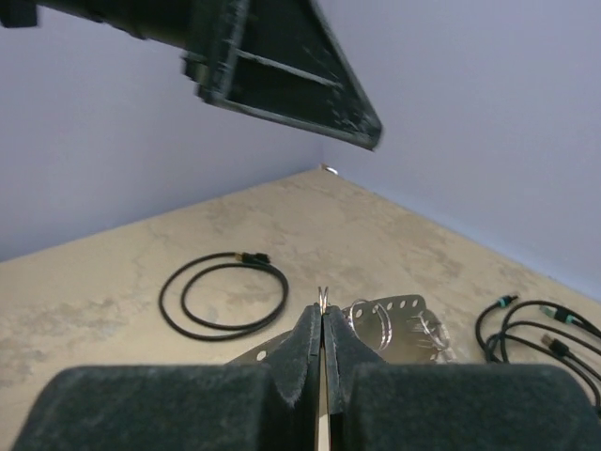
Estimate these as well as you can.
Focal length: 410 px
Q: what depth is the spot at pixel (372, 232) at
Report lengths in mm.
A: Roughly 720 mm from the viewpoint.
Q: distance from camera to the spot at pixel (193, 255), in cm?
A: Maybe 64.6 cm.
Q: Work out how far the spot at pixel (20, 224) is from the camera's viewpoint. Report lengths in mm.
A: That's 638 mm.
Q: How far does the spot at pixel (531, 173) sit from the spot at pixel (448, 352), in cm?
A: Somewhere around 33.7 cm.
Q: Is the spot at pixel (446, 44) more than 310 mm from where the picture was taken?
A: yes
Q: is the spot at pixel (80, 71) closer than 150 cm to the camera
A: yes
